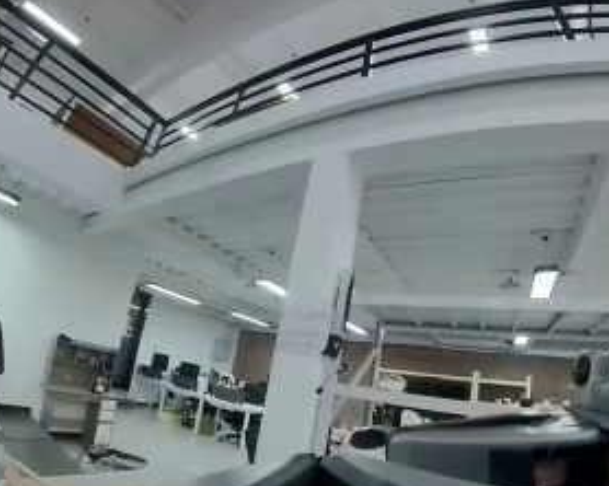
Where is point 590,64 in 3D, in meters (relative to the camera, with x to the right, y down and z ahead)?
(1.331, -0.914, 1.218)

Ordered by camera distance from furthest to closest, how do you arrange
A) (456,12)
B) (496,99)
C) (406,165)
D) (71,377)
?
(71,377) > (456,12) > (406,165) > (496,99)

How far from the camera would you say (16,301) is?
307.4 centimetres

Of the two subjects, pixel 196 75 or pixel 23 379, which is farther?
pixel 196 75

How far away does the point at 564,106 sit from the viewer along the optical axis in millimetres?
1287

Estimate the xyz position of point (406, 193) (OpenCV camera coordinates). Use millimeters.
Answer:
(780, -393, 2508)

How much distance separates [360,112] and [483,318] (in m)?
1.313

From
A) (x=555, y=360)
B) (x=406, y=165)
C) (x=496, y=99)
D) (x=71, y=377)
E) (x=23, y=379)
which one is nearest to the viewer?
(x=496, y=99)

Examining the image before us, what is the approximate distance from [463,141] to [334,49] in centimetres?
163.8

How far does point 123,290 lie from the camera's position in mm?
4353

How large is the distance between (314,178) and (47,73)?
9.462 ft

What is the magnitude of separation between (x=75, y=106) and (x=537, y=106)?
385.9cm

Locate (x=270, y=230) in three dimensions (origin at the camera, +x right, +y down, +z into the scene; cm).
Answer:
(-36.9, -13.5, 360.9)

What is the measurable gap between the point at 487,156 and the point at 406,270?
238.4cm

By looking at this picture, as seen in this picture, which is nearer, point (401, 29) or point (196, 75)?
point (401, 29)

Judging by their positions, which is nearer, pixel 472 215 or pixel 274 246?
pixel 472 215

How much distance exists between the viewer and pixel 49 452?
2.220m

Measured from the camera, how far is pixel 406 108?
1.735 meters

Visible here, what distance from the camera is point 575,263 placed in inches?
94.08

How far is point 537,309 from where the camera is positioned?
1143 mm

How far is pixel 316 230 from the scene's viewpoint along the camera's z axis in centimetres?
167.6

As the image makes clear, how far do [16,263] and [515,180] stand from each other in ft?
15.980

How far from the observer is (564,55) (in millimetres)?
1286
